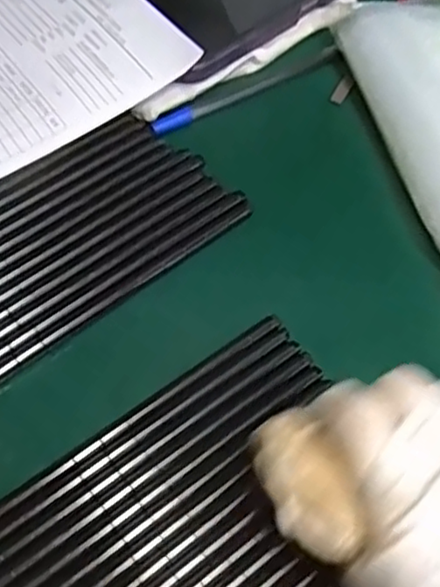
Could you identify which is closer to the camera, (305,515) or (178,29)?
(305,515)

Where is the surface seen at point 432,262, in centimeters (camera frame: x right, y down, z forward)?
(10.9, -1.5, 36.0)

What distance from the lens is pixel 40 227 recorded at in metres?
0.34

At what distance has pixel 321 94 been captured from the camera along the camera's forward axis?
41.5 cm

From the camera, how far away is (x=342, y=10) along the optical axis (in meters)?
0.44

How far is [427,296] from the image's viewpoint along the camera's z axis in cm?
35.5

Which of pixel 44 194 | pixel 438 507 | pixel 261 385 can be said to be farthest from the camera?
pixel 44 194

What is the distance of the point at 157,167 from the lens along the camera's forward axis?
1.215 feet

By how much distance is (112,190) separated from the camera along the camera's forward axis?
1.177 feet

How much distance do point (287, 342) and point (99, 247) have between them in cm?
10.4

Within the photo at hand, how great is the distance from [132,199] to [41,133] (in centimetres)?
6.4

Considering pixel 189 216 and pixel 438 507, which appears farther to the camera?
pixel 189 216

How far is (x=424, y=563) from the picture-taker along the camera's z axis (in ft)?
0.69

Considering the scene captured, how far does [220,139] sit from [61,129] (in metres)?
0.09

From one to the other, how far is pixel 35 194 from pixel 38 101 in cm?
6.2

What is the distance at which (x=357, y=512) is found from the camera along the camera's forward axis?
8.82 inches

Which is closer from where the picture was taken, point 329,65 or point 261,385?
point 261,385

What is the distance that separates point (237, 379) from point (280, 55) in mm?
221

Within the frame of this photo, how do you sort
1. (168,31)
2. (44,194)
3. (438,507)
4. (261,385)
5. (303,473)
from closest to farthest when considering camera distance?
(438,507) < (303,473) < (261,385) < (44,194) < (168,31)

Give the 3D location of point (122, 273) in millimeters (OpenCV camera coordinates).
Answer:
(-47, -9, 332)

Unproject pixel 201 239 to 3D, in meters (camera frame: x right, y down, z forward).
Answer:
(-0.009, -0.027, 0.348)

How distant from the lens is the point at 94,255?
0.34 meters

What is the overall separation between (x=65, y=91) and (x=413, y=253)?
0.681 ft
